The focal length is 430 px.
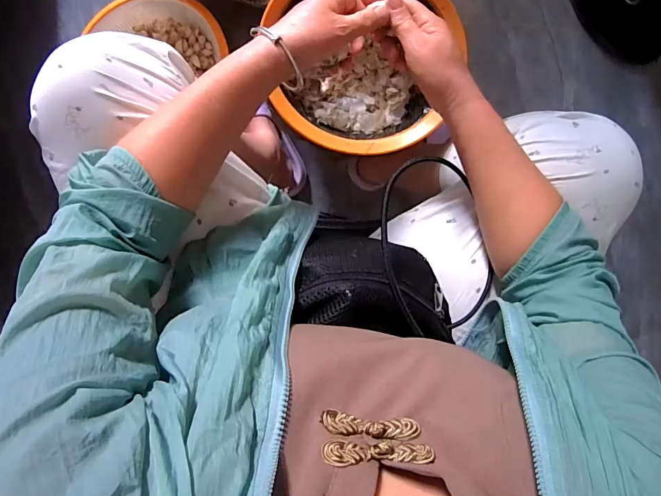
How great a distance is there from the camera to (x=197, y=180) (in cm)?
34.1

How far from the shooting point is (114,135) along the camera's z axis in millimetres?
332

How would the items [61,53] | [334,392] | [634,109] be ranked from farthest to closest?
[634,109], [61,53], [334,392]

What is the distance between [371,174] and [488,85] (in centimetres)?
32.2

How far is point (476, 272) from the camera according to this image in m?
0.432

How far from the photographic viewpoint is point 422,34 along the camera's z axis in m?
0.354

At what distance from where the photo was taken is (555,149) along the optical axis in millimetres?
395

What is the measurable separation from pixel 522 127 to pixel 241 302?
35.8 centimetres

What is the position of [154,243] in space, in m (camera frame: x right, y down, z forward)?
(-0.135, -0.003, 0.313)

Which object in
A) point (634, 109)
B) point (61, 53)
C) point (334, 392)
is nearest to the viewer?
point (334, 392)

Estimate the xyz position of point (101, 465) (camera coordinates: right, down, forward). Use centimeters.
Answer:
(-9.0, 8.6, 13.6)

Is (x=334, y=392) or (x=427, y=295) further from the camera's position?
(x=427, y=295)

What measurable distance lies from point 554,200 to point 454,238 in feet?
0.388

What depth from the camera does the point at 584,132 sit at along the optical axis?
0.385 meters

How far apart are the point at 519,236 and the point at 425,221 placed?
12.0 cm

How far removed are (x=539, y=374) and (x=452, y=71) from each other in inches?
10.50

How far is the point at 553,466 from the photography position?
0.602ft

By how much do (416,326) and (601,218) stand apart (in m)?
0.231

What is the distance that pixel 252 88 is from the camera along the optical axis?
32.9cm

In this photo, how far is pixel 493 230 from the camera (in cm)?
38.7

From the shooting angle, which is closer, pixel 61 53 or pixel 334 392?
pixel 334 392

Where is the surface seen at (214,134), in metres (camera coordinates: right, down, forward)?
(-0.093, -0.090, 0.327)
